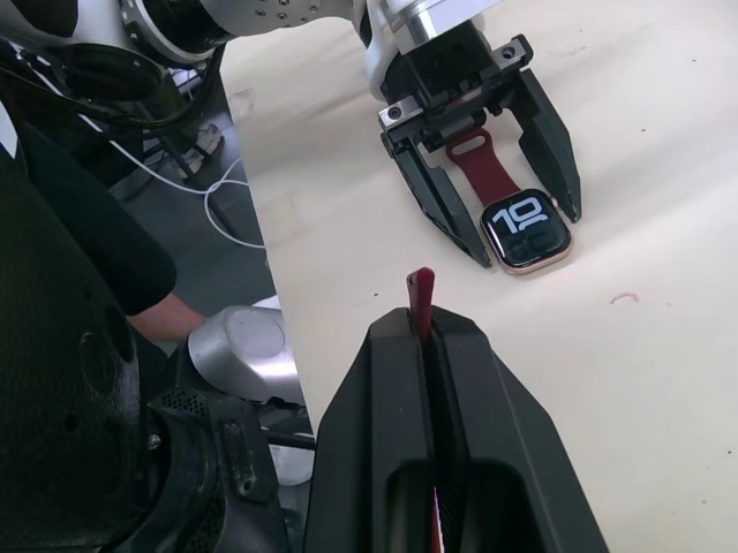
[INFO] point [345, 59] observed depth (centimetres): 35.2
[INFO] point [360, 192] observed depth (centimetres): 26.6
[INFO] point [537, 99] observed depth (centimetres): 20.7
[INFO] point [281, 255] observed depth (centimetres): 26.3
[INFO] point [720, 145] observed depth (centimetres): 19.9
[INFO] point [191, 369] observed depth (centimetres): 38.5
